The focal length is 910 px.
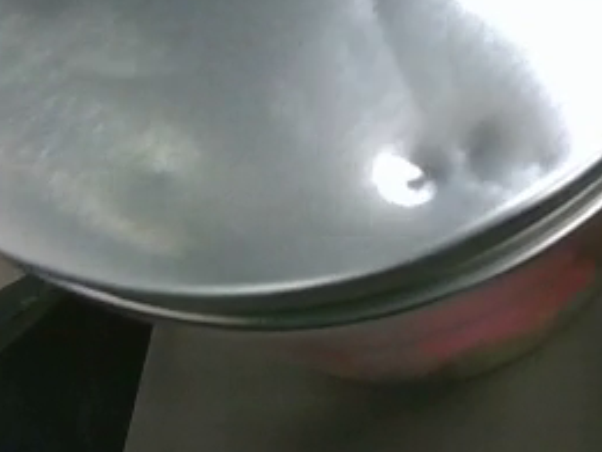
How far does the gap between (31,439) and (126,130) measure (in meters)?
0.052

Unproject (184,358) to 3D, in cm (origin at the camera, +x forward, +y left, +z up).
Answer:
(16.5, 2.0, -2.3)

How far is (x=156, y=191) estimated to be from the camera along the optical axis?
0.067 metres

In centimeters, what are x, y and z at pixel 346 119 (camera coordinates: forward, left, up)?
(6.5, -0.3, 0.8)

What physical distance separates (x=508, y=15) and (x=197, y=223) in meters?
0.027

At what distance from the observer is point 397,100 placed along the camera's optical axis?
0.211 feet

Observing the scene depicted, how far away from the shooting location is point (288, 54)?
0.066 metres

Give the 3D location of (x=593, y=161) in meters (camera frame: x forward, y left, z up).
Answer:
(0.062, -0.021, 0.005)

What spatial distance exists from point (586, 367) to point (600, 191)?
8.9 centimetres

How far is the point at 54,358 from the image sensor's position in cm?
11.2

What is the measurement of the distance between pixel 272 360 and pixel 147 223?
0.098m

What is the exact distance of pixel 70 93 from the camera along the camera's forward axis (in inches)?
2.71

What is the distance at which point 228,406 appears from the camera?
16.2 cm

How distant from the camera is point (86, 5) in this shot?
7.0 cm

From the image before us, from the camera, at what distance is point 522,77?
63mm

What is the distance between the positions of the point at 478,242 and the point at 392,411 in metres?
0.096

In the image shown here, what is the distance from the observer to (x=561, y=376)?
0.150 m
